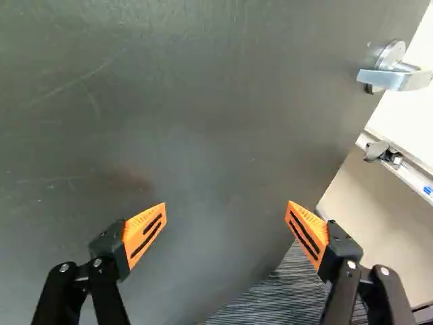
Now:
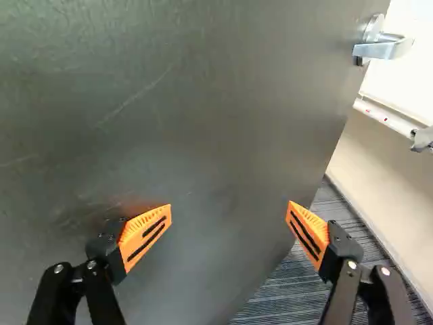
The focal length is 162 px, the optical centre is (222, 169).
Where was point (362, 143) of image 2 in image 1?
hidden
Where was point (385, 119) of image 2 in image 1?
hidden
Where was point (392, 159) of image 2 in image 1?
[354, 170]
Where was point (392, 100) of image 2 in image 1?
hidden
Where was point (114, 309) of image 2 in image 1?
on the gripper
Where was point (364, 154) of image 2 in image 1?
hidden
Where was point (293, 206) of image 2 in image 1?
on the gripper
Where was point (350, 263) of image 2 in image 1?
on the gripper
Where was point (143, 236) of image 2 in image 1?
moved
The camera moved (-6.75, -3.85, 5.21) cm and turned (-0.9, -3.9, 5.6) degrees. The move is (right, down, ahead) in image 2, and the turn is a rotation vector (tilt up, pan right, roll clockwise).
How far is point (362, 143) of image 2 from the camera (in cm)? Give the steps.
Same point in image 1: hidden, so can't triangulate
Depth ≈ 105.4 cm
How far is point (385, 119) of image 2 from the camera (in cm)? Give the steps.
Same point in image 1: hidden, so can't triangulate
Depth ≈ 72.6 cm
